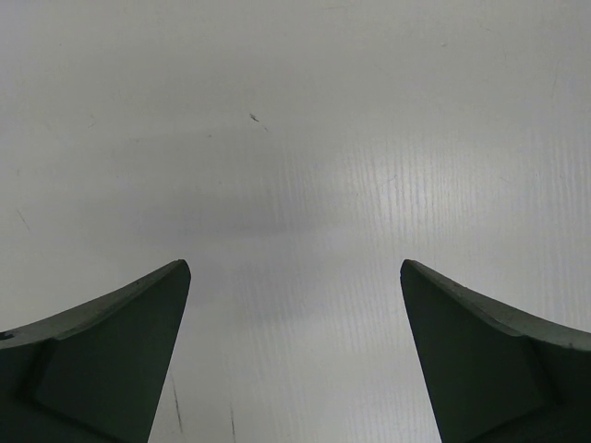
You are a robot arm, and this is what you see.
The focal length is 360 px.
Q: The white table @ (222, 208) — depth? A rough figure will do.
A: 256 mm
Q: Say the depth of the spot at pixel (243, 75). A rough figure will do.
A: 245 mm
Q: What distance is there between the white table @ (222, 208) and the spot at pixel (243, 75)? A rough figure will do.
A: 92 mm
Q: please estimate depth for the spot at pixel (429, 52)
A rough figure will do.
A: 240 mm
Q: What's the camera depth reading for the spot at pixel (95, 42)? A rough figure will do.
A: 246 mm
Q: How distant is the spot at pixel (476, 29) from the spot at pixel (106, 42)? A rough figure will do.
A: 249 mm
